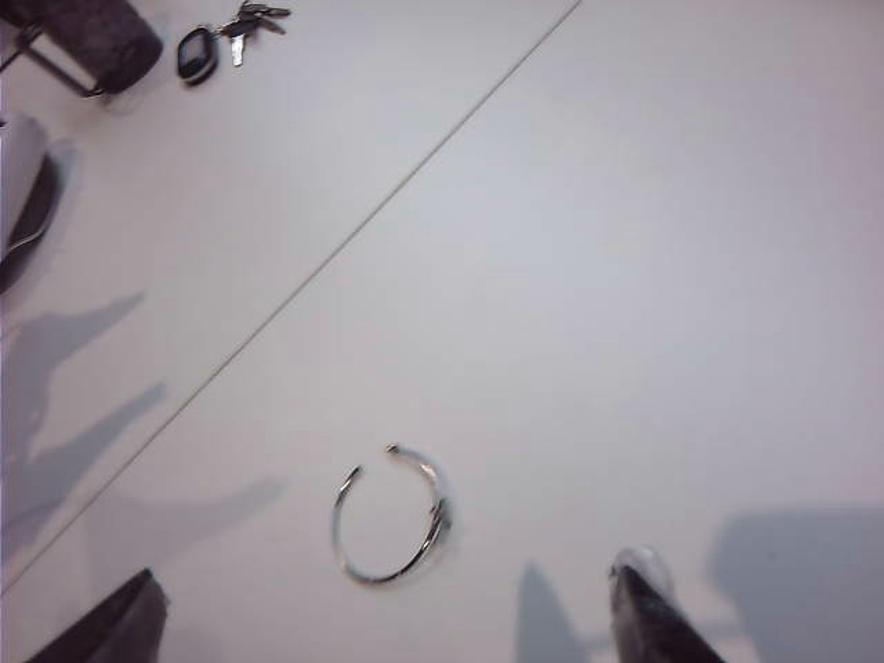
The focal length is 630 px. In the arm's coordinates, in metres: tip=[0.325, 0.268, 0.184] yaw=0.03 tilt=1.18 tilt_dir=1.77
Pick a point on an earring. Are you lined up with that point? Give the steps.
Earring: pixel (392, 515)
Where the gripper would land if it went straight down: below the picture
Error right in the picture ≈ -0.077 m
Error up in the picture ≈ 0.060 m
Picture right, in the arm's axes = (cos(yaw), sin(yaw)) = (cos(0.03), sin(0.03)) = (1.000, 0.030)
Picture up, in the arm's axes = (-sin(yaw), cos(yaw)) = (-0.030, 1.000)
Move = error right · picture right + error up · picture up = -0.077 · (1.000, 0.030) + 0.060 · (-0.030, 1.000) = (-0.079, 0.058) m
New position = tip + move = (0.325, 0.268) + (-0.079, 0.058) = (0.246, 0.326) m
Length of the move = √((-0.079)² + 0.058²) = 0.098 m
Lined up (within 0.02 m)? 0.098 ≥ 0.02, so no
